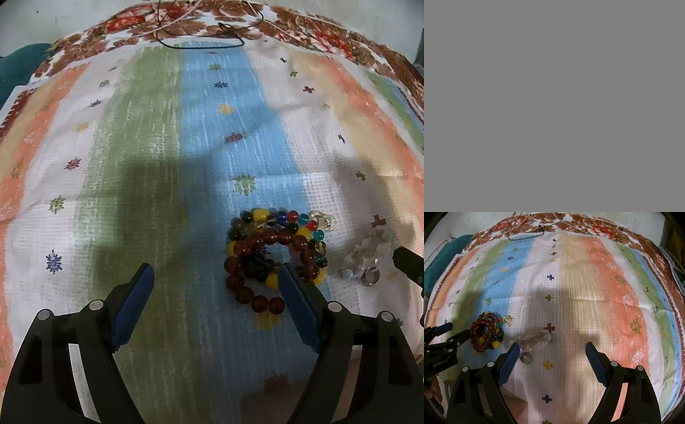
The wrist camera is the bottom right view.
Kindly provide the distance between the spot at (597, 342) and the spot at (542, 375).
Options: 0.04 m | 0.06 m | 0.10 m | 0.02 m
0.10 m
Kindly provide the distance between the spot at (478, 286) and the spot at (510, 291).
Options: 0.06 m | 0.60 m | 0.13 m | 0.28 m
0.13 m
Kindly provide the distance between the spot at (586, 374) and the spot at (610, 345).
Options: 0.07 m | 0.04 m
0.07 m
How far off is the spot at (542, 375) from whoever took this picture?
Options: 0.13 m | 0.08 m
0.13 m
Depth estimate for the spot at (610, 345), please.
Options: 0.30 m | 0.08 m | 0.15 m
0.15 m
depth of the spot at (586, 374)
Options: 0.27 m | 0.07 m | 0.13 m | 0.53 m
0.13 m
